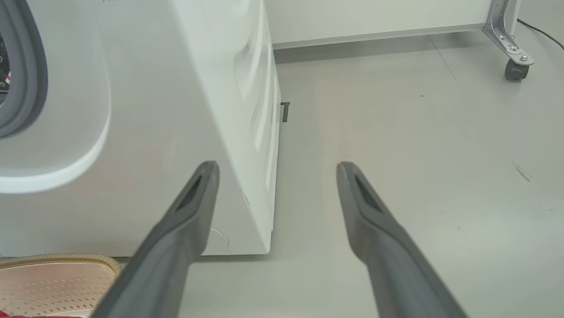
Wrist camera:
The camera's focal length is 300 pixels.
The depth at pixel 49,116 is 29.0 centimetres.
The estimated depth of the caster leg at 514,69 from the camera is 69.5 centimetres.
Pixel 396,195 sits 54.4 centimetres from the camera.
The estimated depth of pixel 481,156 from the camera is 58.0 centimetres.
